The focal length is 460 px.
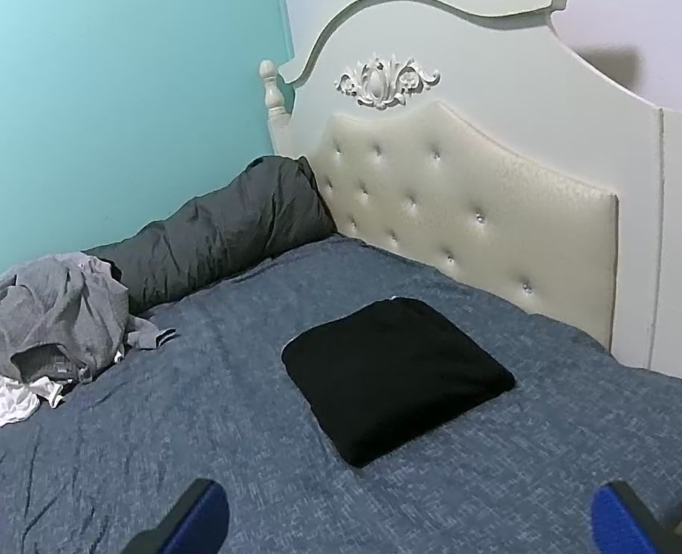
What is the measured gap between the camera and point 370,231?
3.585 feet

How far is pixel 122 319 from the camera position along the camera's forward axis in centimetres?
100.7

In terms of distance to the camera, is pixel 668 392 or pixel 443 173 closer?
pixel 668 392

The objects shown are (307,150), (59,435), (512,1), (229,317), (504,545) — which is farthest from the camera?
(307,150)

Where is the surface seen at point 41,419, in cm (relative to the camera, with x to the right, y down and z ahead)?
(-65.7, 26.2, 79.1)

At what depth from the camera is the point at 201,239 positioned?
116.3cm

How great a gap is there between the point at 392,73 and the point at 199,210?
2.147ft

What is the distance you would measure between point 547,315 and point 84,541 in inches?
29.84

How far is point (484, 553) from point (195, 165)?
142.0 cm

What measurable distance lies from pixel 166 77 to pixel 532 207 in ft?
4.103

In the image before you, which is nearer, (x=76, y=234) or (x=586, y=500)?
(x=586, y=500)

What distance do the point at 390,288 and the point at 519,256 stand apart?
28.2cm

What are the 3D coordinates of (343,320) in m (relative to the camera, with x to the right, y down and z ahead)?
(0.005, 0.068, 0.719)

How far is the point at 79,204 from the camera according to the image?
1.307 meters

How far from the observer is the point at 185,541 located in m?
0.086

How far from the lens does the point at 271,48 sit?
4.723 ft

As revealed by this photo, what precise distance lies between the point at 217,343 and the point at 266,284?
0.231 meters

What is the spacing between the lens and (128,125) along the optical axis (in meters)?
1.318

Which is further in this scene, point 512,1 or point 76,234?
point 76,234

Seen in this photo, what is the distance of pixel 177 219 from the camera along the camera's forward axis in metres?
1.228

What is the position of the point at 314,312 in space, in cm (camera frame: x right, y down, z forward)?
(-5.3, 6.9, 89.9)

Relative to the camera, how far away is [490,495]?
0.387m

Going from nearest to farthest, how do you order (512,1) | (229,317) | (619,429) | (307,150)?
(619,429) → (512,1) → (229,317) → (307,150)
